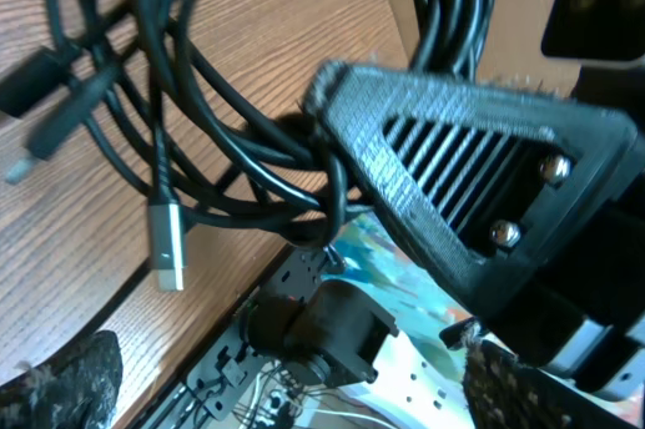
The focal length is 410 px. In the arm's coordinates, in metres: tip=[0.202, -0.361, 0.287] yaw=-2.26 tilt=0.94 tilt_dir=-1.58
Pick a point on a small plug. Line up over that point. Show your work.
Small plug: pixel (166, 232)
Going straight down, the gripper lands at: (5, 276)
Error right in the image ≈ -0.008 m, after correcting for the viewing angle (in raw pixels, the point is right of the landing spot)
Error up in the image ≈ 0.030 m
Image right, in the arm's axes = (cos(yaw), sin(yaw)) = (cos(-2.26), sin(-2.26)) = (-0.636, -0.772)
Image up, in the arm's axes = (-sin(yaw), cos(yaw)) = (0.772, -0.636)
Move = error right × image right + error up × image up = -0.008 × (-0.636, -0.772) + 0.030 × (0.772, -0.636) = (0.028, -0.013) m
Target = tip + move = (0.202, -0.361) + (0.028, -0.013) = (0.230, -0.374) m
Length of the move = √(0.028² + (-0.013)²) = 0.031 m
Already lined up (within 0.02 m)? 0.031 ≥ 0.02, so no
